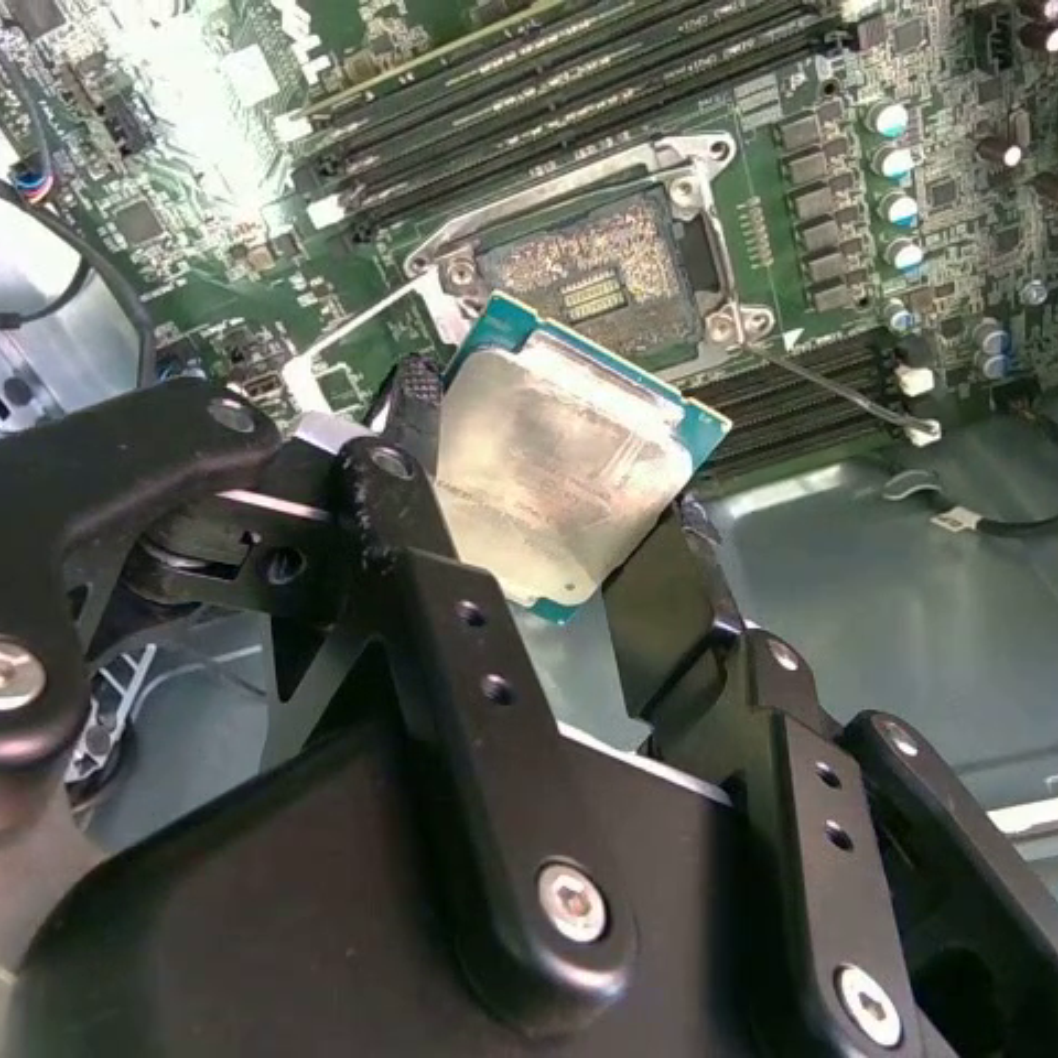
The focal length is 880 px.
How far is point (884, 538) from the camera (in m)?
0.281
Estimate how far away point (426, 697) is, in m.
0.076
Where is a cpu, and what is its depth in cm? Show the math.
Position in the image: (554, 452)
Edge pixels: (441, 407), (653, 528)
Size in pixels = √((653 − 441)² + (528 − 407)²) = 244 px
Real size ≈ 4.2 cm
Depth = focal length × real size ÷ size in pixels = 880 × 4.2 ÷ 244 = 15.1 cm
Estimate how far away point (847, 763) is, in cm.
9.9
